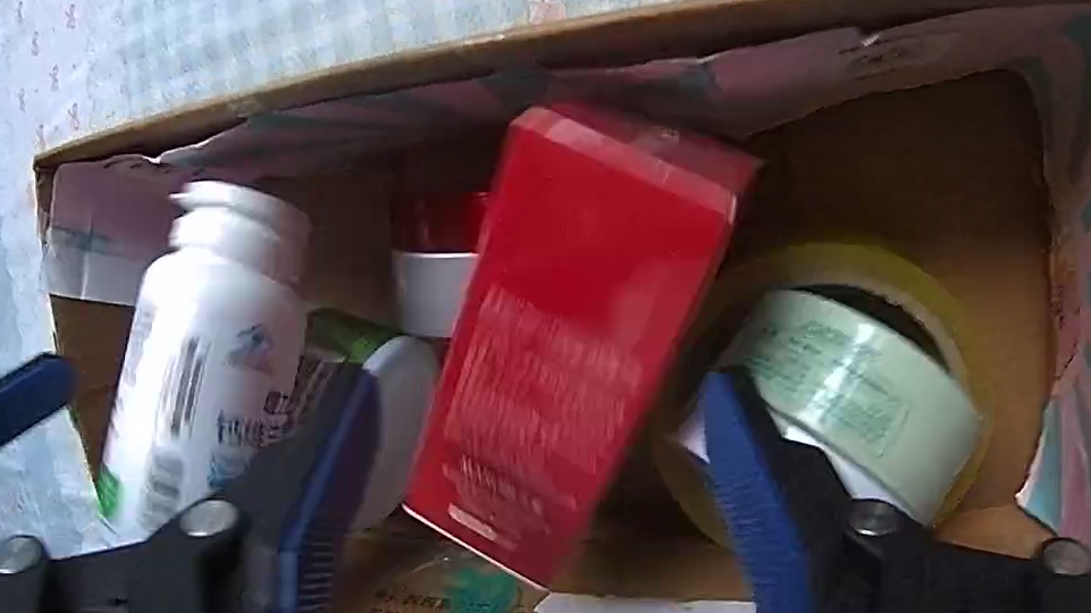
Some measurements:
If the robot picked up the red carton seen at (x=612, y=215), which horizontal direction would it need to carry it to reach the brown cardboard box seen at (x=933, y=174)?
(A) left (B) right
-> (B) right
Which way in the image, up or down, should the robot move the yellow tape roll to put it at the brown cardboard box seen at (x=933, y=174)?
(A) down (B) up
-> (B) up
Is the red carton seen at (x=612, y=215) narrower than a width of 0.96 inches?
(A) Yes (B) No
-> (B) No
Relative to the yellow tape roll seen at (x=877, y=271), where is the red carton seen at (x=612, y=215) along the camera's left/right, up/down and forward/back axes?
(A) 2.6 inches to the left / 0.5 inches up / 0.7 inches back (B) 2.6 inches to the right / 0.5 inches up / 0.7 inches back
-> (A) 2.6 inches to the left / 0.5 inches up / 0.7 inches back
